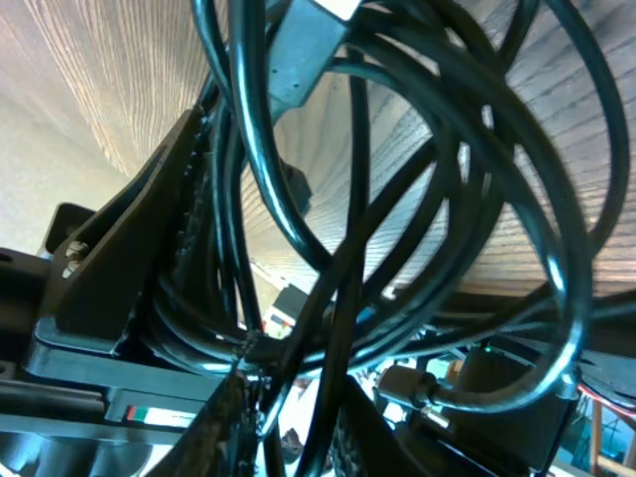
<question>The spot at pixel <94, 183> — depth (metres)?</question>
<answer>0.734 metres</answer>
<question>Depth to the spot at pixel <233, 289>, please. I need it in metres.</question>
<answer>0.133 metres</answer>
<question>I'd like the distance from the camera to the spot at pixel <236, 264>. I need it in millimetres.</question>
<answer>127 millimetres</answer>
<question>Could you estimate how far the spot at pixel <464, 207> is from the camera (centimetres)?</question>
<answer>8.9 centimetres</answer>
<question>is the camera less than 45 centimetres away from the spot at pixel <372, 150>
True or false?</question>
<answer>true</answer>
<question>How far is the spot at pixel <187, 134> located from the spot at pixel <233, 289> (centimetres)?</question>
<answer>5.1 centimetres</answer>
